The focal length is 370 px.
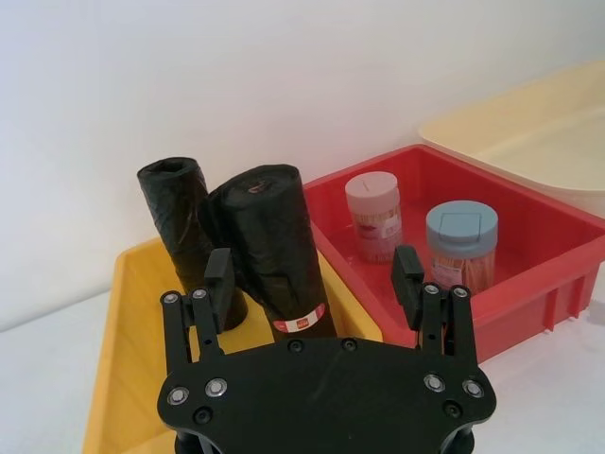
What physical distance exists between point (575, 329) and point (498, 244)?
0.316ft

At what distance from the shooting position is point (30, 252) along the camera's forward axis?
403mm

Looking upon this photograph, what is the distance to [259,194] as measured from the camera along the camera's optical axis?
0.197m

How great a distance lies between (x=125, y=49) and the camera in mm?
358

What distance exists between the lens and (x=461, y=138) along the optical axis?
522mm

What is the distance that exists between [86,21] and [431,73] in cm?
41.6

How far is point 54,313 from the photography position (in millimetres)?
445

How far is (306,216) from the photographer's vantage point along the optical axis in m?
0.218

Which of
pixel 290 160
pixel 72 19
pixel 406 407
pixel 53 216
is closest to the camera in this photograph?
pixel 406 407

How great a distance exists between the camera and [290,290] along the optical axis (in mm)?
225

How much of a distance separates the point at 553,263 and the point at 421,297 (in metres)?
0.149

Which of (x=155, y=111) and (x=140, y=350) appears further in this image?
(x=155, y=111)

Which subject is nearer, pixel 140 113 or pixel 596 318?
pixel 596 318

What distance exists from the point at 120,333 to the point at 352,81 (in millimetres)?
383

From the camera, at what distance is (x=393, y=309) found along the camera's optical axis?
13.38 inches

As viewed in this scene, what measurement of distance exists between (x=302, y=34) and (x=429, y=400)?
0.420 m

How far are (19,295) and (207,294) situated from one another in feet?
1.295

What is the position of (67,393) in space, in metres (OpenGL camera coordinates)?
(-0.217, -0.153, -0.341)

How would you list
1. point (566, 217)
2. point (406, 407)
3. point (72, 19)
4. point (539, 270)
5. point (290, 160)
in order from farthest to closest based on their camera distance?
point (290, 160)
point (72, 19)
point (566, 217)
point (539, 270)
point (406, 407)

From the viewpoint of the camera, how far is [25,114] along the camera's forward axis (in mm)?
343

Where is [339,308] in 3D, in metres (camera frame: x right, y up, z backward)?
(0.027, -0.056, -0.260)

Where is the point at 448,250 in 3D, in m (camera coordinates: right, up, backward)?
(0.111, -0.017, -0.281)

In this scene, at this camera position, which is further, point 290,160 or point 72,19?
point 290,160
